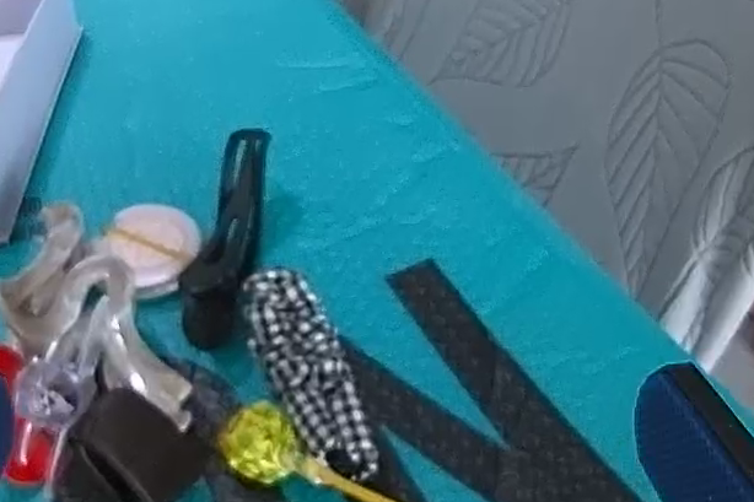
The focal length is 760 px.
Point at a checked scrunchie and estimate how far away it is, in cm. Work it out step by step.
Location: (312, 363)
Endpoints: (278, 400), (350, 366)
Apparent span = √((350 - 278)² + (400 - 366)²) = 80 px
Physical span ≈ 3.0 cm
Distance = focal length · physical span / apparent span = 760 · 3.0 / 80 = 28.5 cm
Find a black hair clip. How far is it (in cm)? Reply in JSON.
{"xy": [232, 228], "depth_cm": 33.6}
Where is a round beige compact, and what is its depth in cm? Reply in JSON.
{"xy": [155, 244], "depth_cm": 33.6}
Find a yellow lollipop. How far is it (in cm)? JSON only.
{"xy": [263, 443], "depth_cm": 24.3}
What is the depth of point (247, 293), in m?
0.29
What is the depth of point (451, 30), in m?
0.60
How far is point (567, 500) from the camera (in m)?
0.23
